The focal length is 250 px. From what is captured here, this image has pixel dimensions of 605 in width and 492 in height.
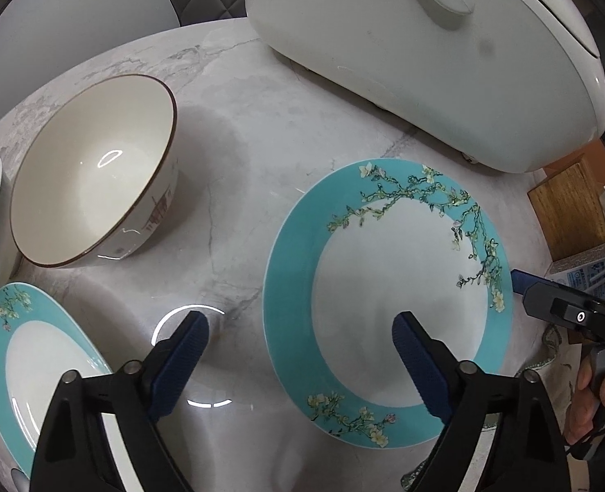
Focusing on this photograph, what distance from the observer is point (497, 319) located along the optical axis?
0.153 m

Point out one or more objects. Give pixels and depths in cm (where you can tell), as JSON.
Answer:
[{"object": "white cooker", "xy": [430, 61]}, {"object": "marble table", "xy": [242, 212], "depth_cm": 15.3}, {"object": "bowl", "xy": [91, 184], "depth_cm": 14.0}, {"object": "teal-rimmed plate", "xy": [389, 307], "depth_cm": 14.9}]

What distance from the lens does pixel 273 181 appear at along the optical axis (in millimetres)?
163

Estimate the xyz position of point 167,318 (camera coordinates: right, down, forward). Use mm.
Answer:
(-77, 40, 126)

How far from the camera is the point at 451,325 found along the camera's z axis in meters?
0.152

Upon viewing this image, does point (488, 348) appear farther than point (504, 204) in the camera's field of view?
No

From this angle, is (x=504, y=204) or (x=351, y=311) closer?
(x=351, y=311)

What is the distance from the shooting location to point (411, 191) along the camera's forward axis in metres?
0.177

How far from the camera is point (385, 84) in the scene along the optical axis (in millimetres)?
153

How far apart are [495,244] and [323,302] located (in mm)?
160

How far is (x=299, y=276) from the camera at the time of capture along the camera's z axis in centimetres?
13.6

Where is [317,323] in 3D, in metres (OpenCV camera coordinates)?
(0.008, 0.043, 0.138)

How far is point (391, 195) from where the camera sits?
0.172m

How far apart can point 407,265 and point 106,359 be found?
0.205 meters

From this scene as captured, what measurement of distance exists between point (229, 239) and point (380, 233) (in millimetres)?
97

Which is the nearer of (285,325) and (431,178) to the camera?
(285,325)

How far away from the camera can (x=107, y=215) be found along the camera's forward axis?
0.135 meters

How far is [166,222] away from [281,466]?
165 mm
